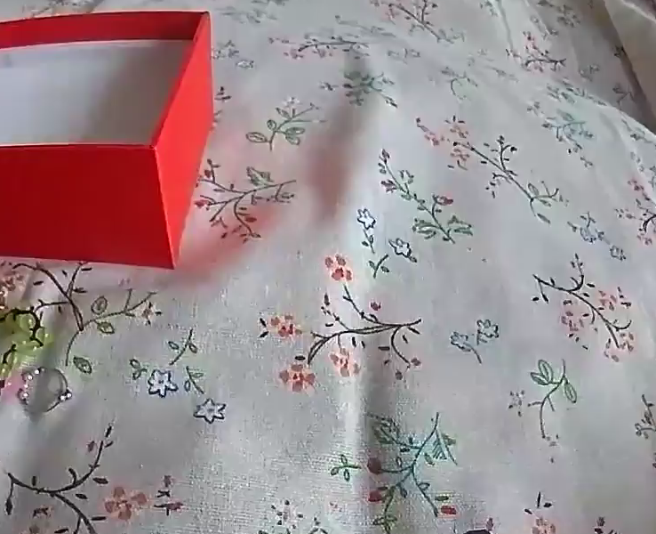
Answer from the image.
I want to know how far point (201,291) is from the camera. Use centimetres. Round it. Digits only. 18
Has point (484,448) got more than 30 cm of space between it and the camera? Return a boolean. false
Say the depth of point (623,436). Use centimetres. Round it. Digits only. 19
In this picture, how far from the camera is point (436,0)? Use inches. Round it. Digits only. 16
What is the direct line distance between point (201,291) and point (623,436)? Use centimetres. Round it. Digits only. 17
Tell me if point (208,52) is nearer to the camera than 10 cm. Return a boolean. false
